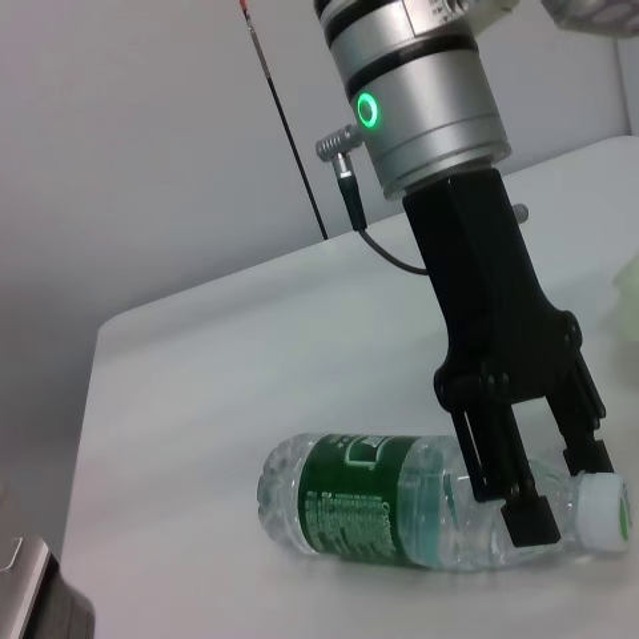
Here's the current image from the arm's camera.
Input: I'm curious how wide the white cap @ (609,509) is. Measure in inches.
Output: 0.9 inches
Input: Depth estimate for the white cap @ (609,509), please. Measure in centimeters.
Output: 33.8 centimeters
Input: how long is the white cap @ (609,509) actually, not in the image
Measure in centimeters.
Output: 3.5 centimeters
